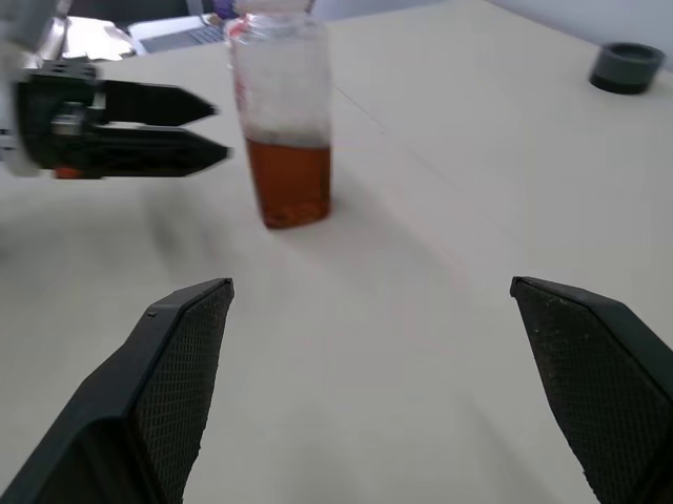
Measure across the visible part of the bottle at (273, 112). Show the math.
Real span: about 5.5 cm
Opposite edges: (240, 115), (329, 109)
Apparent span = sqrt((329 - 240)^2 + (115 - 109)^2) = 89 px
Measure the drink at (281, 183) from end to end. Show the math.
Real span: about 5.3 cm
Opposite edges: (255, 183), (330, 183)
Apparent span = 330 - 255 = 75 px
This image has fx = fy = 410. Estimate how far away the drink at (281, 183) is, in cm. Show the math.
Distance = focal length * real span / apparent span = 410 * 5.3 / 75 = 29.0 cm
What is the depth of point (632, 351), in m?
0.064
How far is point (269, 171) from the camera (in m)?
0.273
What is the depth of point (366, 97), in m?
0.480
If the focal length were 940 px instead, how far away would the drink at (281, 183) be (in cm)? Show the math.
Distance = focal length * real span / apparent span = 940 * 5.3 / 75 = 66.4 cm
